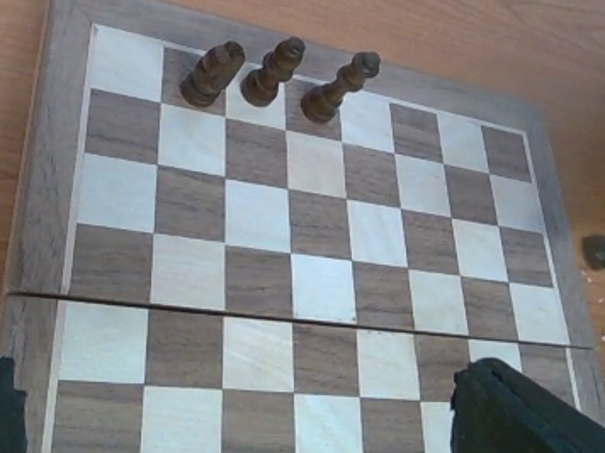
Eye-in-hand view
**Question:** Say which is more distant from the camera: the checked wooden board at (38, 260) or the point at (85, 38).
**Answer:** The point at (85, 38)

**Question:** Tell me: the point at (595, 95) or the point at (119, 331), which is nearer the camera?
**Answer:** The point at (119, 331)

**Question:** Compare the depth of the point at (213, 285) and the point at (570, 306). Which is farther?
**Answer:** The point at (570, 306)

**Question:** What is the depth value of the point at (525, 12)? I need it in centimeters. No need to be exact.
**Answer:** Approx. 48 centimeters

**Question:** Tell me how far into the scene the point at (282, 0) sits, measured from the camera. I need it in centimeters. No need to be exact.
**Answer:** Approx. 37 centimeters

